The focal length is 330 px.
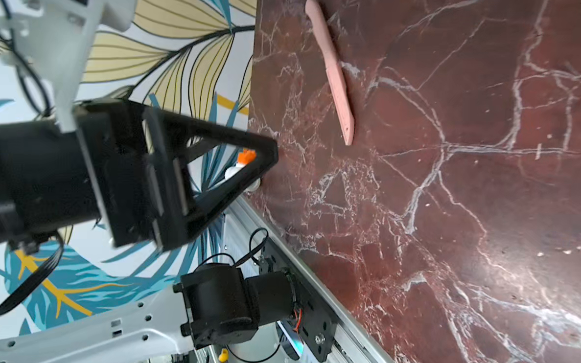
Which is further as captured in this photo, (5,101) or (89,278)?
(89,278)

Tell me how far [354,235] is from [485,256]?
0.149 m

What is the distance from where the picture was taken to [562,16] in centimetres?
18.1

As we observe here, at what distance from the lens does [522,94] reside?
0.200 meters

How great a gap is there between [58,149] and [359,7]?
0.919 ft

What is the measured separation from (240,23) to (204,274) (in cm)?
42.9

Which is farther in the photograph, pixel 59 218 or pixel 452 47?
pixel 452 47

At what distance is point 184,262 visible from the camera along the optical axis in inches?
29.14

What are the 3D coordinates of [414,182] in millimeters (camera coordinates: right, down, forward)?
(110, 1, 279)

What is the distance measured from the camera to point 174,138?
170 millimetres

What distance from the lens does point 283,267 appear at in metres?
0.475

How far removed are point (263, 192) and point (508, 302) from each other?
40.4cm

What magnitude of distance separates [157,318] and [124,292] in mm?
388

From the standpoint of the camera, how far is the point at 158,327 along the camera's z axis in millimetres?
364

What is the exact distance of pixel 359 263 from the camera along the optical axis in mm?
349

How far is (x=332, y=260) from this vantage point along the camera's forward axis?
39.2 cm

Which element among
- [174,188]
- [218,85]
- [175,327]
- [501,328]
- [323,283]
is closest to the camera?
[174,188]

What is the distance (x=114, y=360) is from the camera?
35.5 cm

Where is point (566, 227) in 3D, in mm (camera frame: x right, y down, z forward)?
(166, 25, 179)

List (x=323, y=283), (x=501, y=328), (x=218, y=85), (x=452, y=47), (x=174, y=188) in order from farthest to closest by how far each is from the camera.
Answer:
(x=218, y=85) > (x=323, y=283) > (x=452, y=47) > (x=501, y=328) > (x=174, y=188)

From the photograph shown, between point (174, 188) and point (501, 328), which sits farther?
point (501, 328)

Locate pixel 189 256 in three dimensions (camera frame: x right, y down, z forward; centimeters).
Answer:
(-21.5, 15.4, 73.9)

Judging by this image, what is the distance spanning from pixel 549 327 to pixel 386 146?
183mm
